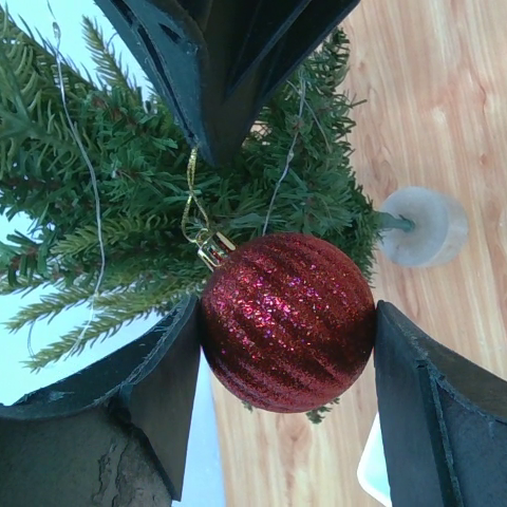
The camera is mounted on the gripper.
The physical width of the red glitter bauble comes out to 5.1 cm.
